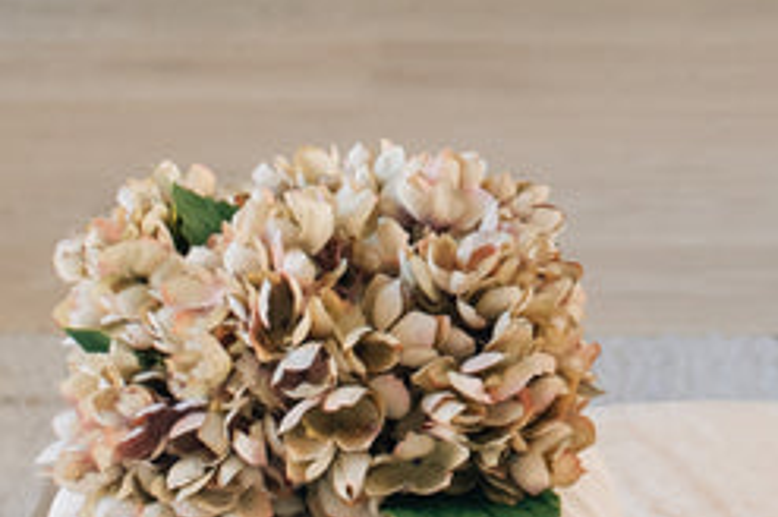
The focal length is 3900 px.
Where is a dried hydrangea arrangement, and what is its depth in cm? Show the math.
Position in the image: (322, 354)
Opposite edges: (70, 373), (581, 329)
Size in the image = √((581 − 70)² + (373 − 329)²) = 513 px
Real size ≈ 20.6 cm
Depth = focal length × real size / size in the image = 3900 × 20.6 / 513 = 156.6 cm
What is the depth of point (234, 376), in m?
1.561
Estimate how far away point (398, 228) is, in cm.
158.4
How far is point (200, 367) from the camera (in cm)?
154.6
